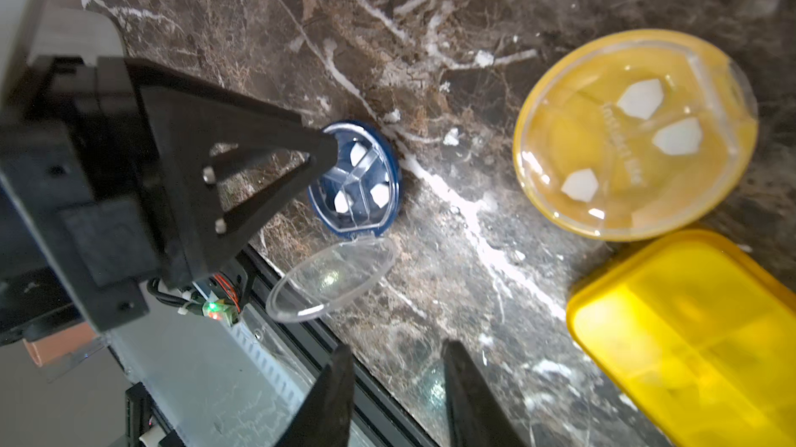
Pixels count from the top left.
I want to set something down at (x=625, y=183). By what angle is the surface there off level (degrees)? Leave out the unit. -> 28
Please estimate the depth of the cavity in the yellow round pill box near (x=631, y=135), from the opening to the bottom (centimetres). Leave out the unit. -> 1.2
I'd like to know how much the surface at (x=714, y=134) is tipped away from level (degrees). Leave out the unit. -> 33
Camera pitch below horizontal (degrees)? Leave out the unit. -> 55
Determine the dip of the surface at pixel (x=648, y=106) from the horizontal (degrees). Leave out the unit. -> 9
